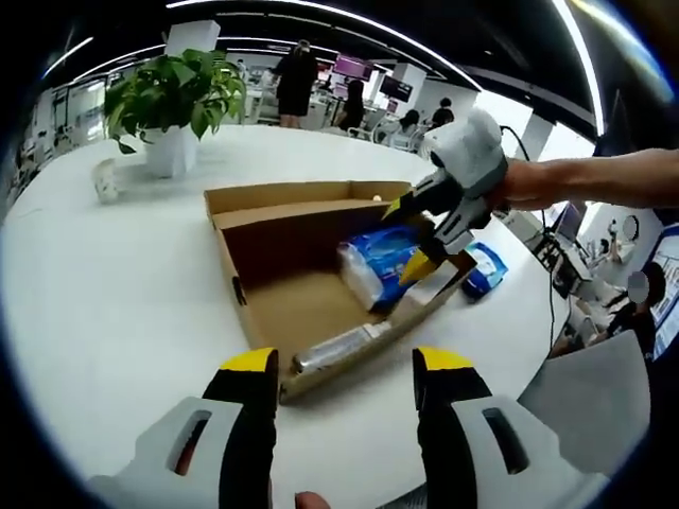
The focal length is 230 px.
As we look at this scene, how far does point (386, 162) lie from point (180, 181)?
29.46 inches

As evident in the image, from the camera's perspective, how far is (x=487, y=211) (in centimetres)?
20.5

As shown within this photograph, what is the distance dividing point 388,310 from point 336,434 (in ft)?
0.57

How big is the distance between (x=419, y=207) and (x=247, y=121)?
336.7cm

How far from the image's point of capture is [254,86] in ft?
12.52

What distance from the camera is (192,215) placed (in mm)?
314

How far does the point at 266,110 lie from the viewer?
2415 millimetres

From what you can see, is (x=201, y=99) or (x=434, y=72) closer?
(x=201, y=99)

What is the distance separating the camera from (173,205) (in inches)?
12.48

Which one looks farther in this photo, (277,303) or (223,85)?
(223,85)

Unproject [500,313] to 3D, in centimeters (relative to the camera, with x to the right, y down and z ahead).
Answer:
(29.6, 11.7, 35.2)

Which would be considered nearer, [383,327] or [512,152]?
[383,327]

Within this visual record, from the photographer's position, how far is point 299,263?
0.962 feet

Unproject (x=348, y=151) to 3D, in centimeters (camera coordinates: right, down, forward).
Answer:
(0.3, -40.5, 82.8)

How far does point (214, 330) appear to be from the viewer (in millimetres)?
199

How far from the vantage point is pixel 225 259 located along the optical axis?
0.17 meters

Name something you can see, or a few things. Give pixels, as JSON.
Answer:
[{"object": "white table", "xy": [117, 297]}]

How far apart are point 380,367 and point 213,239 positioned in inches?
11.33
